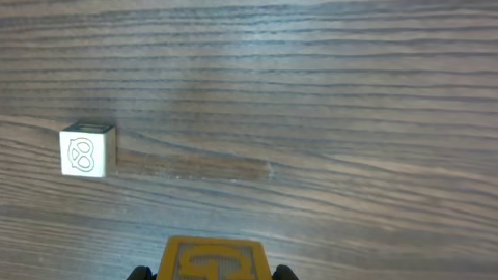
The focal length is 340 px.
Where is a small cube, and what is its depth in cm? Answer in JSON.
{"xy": [88, 147], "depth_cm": 22.2}
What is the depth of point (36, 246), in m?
0.28
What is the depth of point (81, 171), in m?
0.23
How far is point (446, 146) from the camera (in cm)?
24.7
